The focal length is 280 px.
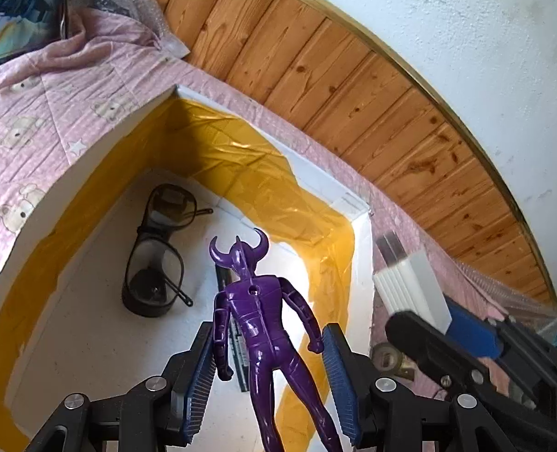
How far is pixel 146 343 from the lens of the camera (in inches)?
8.25

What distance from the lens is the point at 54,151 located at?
0.798 feet

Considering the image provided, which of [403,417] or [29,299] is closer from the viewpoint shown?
[403,417]

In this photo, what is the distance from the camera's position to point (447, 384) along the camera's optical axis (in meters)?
0.087

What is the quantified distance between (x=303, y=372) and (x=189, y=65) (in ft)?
1.782

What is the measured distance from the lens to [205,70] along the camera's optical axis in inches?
19.12

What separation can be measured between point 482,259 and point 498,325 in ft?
2.131

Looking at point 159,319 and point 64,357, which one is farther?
point 159,319

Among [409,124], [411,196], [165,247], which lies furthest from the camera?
[411,196]

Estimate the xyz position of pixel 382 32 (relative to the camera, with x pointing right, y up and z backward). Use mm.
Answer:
(170, 322, -367)

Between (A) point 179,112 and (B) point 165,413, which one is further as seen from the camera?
(A) point 179,112

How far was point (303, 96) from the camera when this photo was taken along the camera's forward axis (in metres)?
0.485

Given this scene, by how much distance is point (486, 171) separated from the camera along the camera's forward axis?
0.462 metres

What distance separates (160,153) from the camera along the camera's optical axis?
0.909ft

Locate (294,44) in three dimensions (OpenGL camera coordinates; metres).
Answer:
(0.030, 0.314, -0.418)

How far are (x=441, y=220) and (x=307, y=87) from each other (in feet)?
1.345

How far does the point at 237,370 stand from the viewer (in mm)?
234

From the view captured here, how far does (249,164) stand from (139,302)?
0.162 meters

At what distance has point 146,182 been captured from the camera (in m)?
0.284

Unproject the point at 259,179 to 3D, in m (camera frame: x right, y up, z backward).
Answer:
(-0.019, 0.047, -0.284)

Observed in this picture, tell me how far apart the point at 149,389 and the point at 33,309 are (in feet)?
0.508

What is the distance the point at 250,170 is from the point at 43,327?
241 millimetres

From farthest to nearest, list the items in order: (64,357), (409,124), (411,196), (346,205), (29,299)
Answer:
(411,196) → (409,124) → (346,205) → (64,357) → (29,299)
